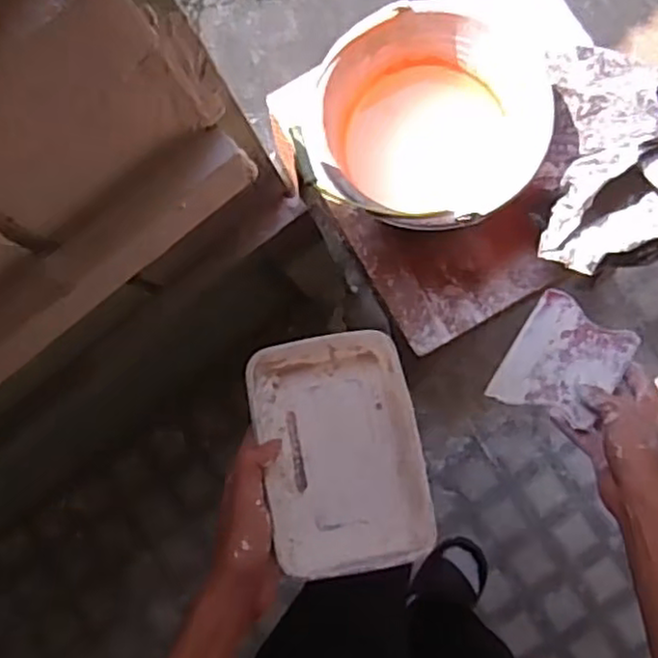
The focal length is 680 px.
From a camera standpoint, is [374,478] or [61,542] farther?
[61,542]

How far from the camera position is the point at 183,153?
24.10 inches

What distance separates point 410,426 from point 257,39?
1.227m

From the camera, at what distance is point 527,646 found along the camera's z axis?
1334 millimetres

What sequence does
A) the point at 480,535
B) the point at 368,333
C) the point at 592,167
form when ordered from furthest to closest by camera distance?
the point at 480,535, the point at 592,167, the point at 368,333

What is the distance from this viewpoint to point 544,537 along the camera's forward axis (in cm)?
136.0

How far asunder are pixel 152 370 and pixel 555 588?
0.919 m

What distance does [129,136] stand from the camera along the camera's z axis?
20.72 inches

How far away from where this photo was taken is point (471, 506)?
137.1 cm

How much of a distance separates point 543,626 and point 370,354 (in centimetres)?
104.6

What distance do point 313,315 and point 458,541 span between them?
21.27 inches

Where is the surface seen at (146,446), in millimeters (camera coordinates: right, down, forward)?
(-383, 246, 1429)

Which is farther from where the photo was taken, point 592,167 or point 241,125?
point 592,167

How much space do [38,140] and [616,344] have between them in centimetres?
49.5

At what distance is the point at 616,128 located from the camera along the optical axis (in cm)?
82.7

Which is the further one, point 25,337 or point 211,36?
point 211,36

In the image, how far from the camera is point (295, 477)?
0.524 metres

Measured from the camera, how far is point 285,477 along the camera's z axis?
520mm

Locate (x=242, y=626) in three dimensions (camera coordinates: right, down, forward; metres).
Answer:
(-0.058, 0.201, 0.460)

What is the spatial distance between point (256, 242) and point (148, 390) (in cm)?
64.2

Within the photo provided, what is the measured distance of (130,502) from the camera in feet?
4.718

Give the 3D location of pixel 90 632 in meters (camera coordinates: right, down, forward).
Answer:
(-0.502, 0.638, 1.434)

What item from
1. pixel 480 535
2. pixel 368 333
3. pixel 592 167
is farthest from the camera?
pixel 480 535
